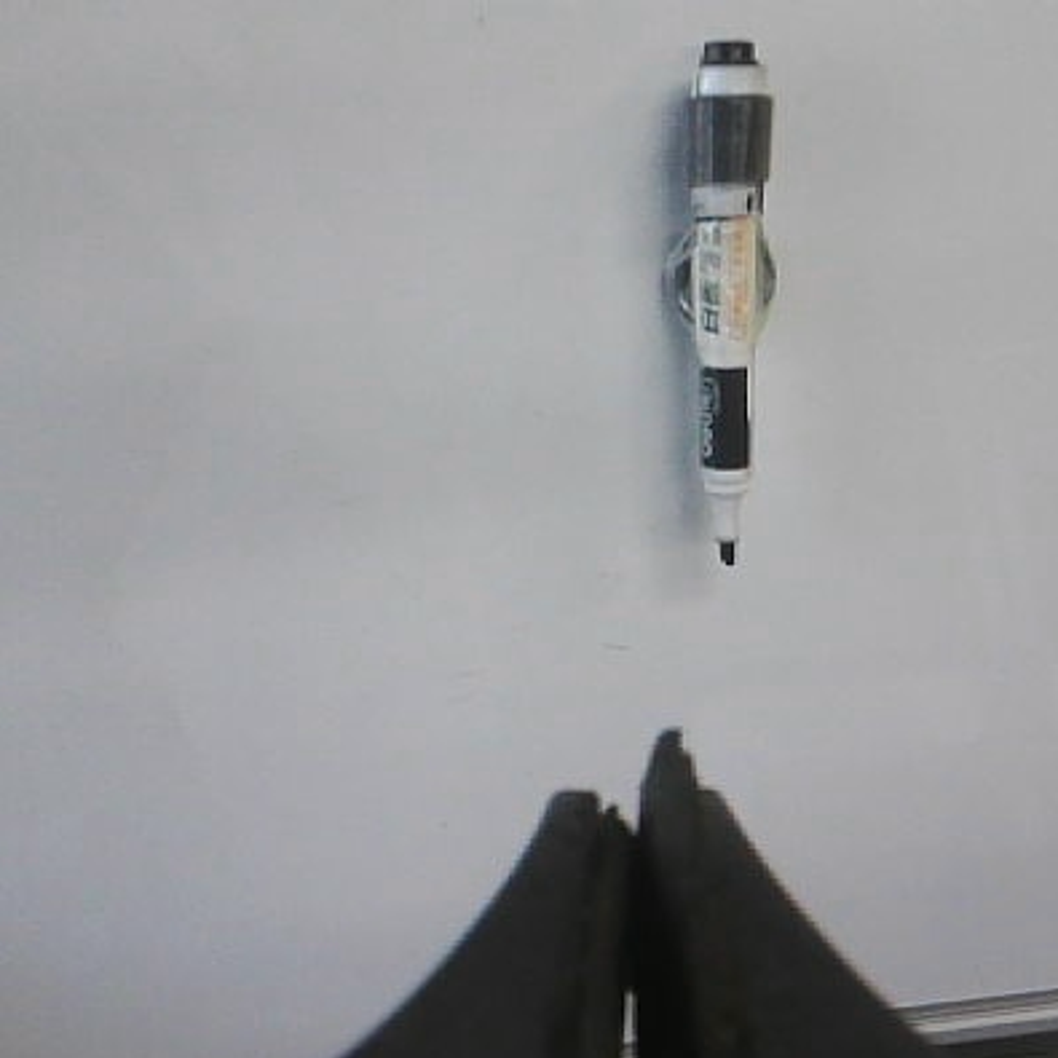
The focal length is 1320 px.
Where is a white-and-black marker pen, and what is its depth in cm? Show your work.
Location: (732, 279)
Edge pixels: (685, 303), (768, 301)
Span in pixels = √((768 − 685)² + (303 − 301)²) = 83 px
Real span ≈ 2.2 cm
Distance from the camera = focal length × real span ÷ span in pixels = 1320 × 2.2 ÷ 83 = 35.0 cm
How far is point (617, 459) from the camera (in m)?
0.387
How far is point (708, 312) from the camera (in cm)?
34.8
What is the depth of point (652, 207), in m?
0.361
